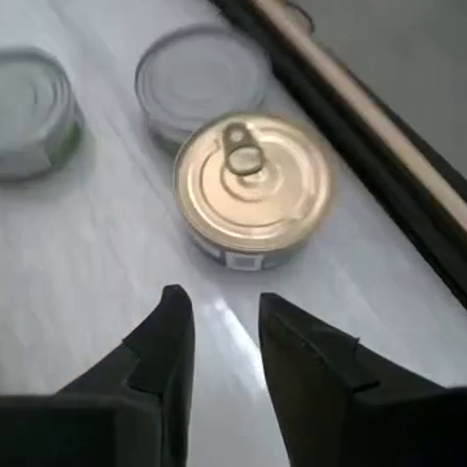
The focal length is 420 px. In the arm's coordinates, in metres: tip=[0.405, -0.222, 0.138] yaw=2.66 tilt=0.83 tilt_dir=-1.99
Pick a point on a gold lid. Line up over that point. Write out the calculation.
Gold lid: pixel (252, 166)
Spot straight below the gripper: (222, 378)
Gap right in the image: about 0.018 m
Gap up in the image: about 0.099 m
Image right, in the arm's axes = (cos(yaw), sin(yaw)) = (cos(2.66), sin(2.66)) = (-0.886, 0.463)
Image up, in the arm's axes = (-sin(yaw), cos(yaw)) = (-0.463, -0.886)
Move = gap right * image right + gap up * image up = 0.018 * (-0.886, 0.463) + 0.099 * (-0.463, -0.886) = (-0.062, -0.079) m
Goal = tip + move = (0.405, -0.222) + (-0.062, -0.079) = (0.343, -0.301) m
Length of the move = sqrt((-0.062)^2 + (-0.079)^2) = 0.100 m
Lined up to begin with (within 0.02 m)? 0.100 >= 0.02, so no
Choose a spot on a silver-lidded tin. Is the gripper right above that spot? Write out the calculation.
Silver-lidded tin: pixel (9, 112)
Spot straight below the gripper: (222, 378)
Gap right in the image: about -0.131 m
Gap up in the image: about 0.157 m
Image right, in the arm's axes = (cos(yaw), sin(yaw)) = (cos(2.66), sin(2.66)) = (-0.886, 0.463)
Image up, in the arm's axes = (-sin(yaw), cos(yaw)) = (-0.463, -0.886)
Move = gap right * image right + gap up * image up = -0.131 * (-0.886, 0.463) + 0.157 * (-0.463, -0.886) = (0.043, -0.200) m
Goal = tip + move = (0.405, -0.222) + (0.043, -0.200) = (0.448, -0.422) m
Length of the move = sqrt(0.043^2 + (-0.200)^2) = 0.205 m
Lined up (within 0.02 m)? 0.205 >= 0.02, so no
